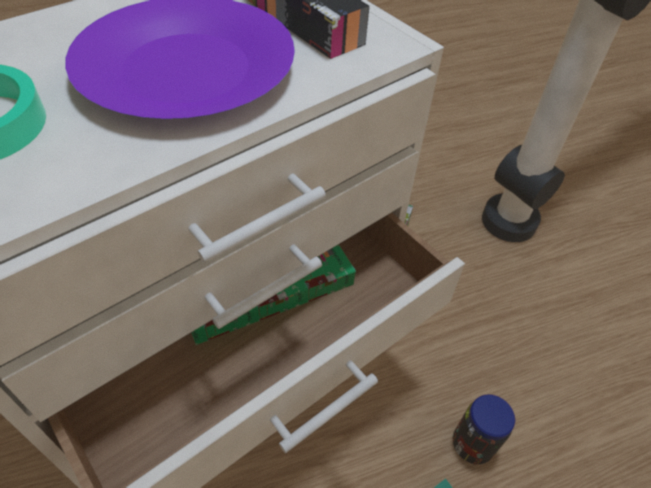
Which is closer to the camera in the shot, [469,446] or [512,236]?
[469,446]

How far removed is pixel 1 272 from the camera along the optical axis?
1.145 feet

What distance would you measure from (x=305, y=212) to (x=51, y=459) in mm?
347

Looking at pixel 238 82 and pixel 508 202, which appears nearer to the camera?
pixel 238 82

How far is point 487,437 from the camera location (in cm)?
68.4

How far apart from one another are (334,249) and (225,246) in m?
0.282

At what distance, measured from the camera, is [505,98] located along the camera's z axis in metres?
1.319

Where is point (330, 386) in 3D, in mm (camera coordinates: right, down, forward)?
(6, 155, 587)

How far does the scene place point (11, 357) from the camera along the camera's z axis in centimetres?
39.5

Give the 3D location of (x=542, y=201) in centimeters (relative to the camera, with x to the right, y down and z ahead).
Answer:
(38.1, -7.5, 95.2)

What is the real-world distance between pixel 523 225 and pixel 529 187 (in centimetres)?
10.5

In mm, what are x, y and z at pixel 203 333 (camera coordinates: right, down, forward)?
(-139, 102, 613)

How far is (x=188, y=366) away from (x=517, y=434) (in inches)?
19.13

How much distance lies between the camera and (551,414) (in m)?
0.806

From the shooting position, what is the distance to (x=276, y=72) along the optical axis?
450 mm

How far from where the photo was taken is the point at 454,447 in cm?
76.2

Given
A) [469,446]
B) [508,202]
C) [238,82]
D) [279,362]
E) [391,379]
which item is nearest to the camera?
[238,82]

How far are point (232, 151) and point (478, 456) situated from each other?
0.544m

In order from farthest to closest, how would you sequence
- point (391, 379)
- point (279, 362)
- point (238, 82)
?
1. point (391, 379)
2. point (279, 362)
3. point (238, 82)

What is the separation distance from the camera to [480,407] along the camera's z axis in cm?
69.8

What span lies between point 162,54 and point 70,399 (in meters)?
0.315

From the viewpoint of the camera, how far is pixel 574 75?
76.6cm
